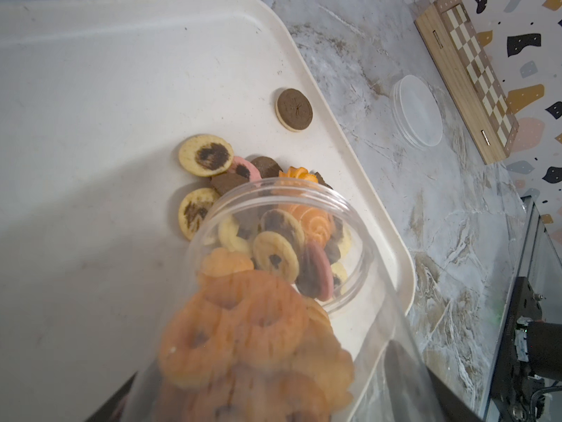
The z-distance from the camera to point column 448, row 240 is 27.8 cm.
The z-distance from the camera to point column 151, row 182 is 12.8 cm.
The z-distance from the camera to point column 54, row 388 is 9.4 cm.
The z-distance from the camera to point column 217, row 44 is 16.7 cm.
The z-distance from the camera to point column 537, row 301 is 35.3 cm.
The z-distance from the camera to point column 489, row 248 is 33.0 cm.
